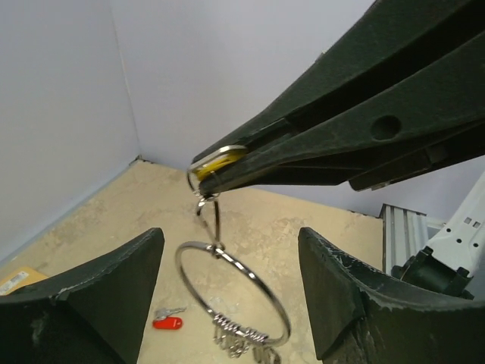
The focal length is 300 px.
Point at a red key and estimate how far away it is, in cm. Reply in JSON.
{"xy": [170, 322], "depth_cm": 48.5}
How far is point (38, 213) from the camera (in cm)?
65.9
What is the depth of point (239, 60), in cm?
66.7
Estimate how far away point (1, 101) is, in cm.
54.5
